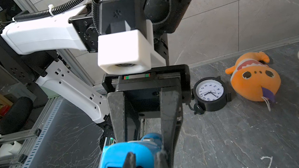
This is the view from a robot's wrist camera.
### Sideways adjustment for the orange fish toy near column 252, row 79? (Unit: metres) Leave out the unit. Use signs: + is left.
-0.281

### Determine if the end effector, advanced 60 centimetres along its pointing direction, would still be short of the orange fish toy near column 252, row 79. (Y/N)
N

